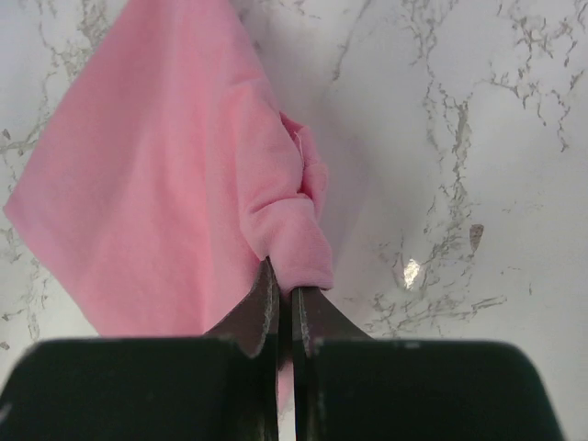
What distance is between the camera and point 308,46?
212mm

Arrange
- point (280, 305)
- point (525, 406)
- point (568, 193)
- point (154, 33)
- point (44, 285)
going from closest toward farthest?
point (525, 406) < point (280, 305) < point (568, 193) < point (154, 33) < point (44, 285)

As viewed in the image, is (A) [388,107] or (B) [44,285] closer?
(A) [388,107]

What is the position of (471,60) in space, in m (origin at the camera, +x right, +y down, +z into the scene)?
(0.097, -0.087, 0.192)

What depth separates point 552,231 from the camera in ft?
0.625

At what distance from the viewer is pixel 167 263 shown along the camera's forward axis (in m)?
0.231

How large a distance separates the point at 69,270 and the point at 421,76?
0.259 m

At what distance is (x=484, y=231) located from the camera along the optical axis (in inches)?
7.83

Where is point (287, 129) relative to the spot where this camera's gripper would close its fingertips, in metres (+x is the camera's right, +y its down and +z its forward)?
(-0.001, -0.067, 0.033)

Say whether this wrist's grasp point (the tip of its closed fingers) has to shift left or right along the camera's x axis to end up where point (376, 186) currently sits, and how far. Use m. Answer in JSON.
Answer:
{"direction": "right", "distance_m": 0.051}

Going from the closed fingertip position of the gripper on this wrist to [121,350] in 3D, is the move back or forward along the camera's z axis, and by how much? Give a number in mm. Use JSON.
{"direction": "back", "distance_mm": 115}

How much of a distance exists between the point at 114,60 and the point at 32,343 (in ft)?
0.764

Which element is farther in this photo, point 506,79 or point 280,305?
point 506,79

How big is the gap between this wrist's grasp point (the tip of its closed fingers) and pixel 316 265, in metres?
0.027

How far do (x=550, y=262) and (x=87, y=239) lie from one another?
0.284 m

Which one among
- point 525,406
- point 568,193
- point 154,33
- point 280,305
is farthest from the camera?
point 154,33

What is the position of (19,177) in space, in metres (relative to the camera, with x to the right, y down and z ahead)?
(-0.211, -0.034, 0.276)

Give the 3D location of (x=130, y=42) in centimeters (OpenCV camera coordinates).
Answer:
(-10.4, -11.5, 22.8)

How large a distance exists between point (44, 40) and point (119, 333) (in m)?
0.216

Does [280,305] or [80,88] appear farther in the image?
[80,88]

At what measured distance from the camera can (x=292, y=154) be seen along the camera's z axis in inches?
6.19

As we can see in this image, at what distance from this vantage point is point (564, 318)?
19.3 centimetres

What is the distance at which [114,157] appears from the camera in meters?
0.237

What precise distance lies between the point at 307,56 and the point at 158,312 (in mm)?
186

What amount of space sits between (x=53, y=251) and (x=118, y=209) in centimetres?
6.0

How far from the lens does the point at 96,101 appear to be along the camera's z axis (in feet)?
0.776

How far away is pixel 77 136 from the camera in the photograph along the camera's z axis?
24.0 cm
